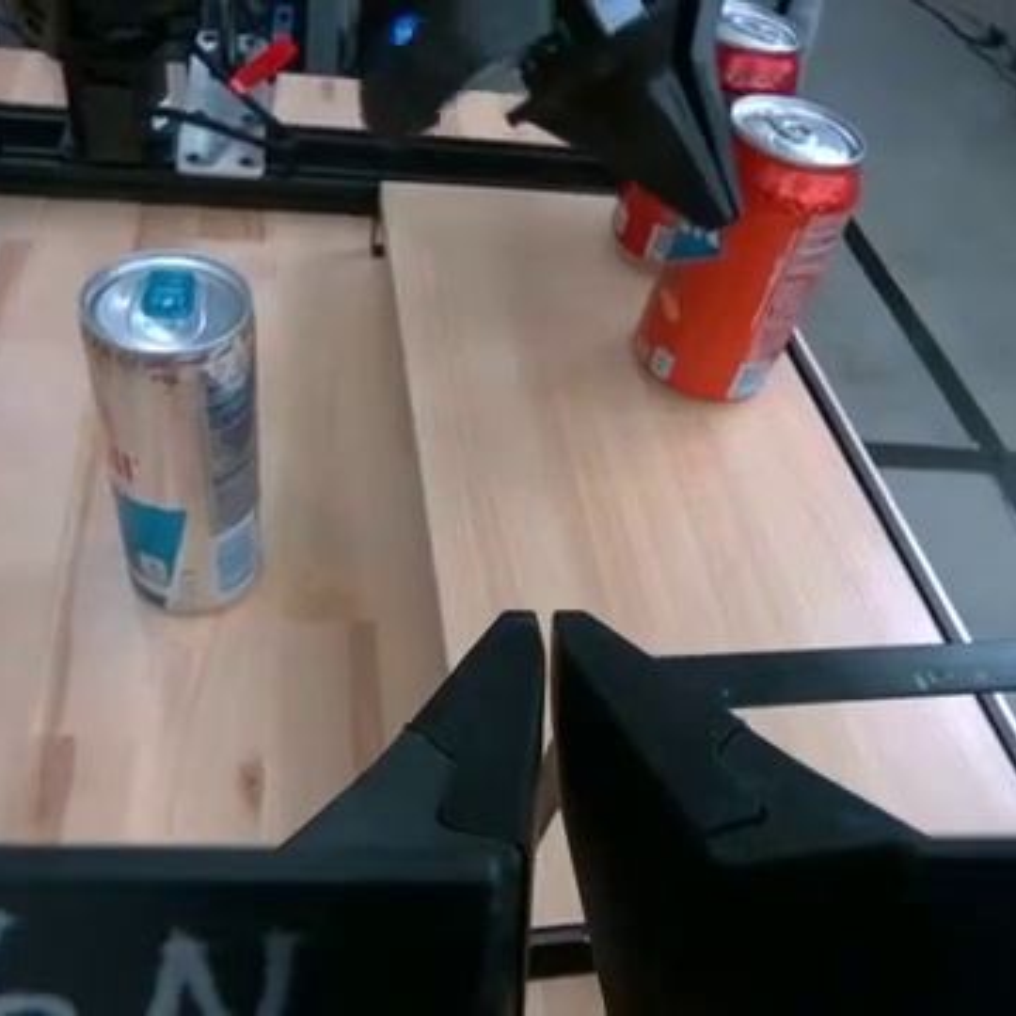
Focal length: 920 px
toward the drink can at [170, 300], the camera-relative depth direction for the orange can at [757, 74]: closer
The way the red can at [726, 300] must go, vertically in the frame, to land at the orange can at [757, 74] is up.
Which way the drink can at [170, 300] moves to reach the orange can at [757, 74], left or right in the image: right.
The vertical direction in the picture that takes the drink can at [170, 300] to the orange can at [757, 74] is up.
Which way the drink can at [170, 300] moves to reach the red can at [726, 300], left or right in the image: right.
